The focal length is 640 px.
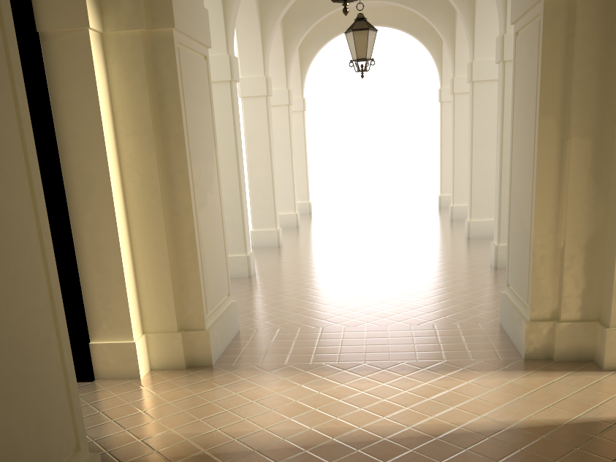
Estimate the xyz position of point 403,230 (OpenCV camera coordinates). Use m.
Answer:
(2.65, 0.00, 17.93)

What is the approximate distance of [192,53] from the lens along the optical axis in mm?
7537

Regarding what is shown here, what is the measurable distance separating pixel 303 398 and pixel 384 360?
136 centimetres

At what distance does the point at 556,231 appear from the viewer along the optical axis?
22.0ft

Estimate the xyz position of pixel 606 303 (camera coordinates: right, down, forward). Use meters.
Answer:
(3.06, 0.74, 6.52)

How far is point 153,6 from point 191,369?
12.4ft

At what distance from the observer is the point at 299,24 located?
19355mm

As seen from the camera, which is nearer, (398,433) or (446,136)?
(398,433)

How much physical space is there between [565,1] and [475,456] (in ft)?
14.3

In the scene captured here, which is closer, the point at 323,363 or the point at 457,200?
the point at 323,363

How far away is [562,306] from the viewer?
6.70 m

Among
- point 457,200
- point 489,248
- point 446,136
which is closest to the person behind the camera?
point 489,248

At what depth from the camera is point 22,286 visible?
3634 mm

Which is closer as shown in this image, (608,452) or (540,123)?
(608,452)

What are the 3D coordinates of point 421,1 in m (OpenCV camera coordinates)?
(3.14, -6.20, 18.92)

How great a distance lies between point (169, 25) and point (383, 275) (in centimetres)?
642

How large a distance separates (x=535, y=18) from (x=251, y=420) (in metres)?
4.92

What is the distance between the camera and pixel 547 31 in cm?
650

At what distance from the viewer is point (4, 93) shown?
145 inches

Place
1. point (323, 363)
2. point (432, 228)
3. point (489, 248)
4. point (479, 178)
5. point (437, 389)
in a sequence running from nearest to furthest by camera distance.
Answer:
1. point (437, 389)
2. point (323, 363)
3. point (489, 248)
4. point (479, 178)
5. point (432, 228)

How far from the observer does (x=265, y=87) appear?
15788 mm

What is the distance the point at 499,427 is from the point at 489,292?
5076 mm

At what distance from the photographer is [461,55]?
18.9m
